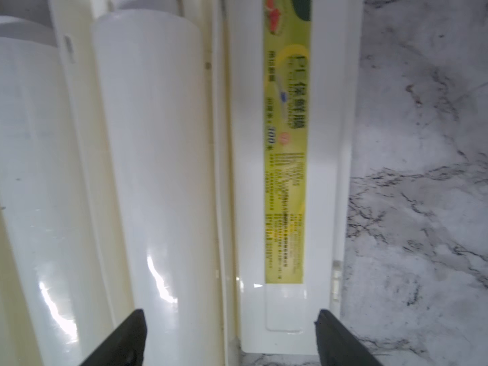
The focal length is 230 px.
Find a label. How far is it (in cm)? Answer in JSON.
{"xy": [286, 27], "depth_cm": 13.6}
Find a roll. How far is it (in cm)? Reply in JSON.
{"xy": [147, 43], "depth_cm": 11.8}
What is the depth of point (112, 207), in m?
0.15
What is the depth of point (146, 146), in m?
0.13
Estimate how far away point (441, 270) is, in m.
0.20
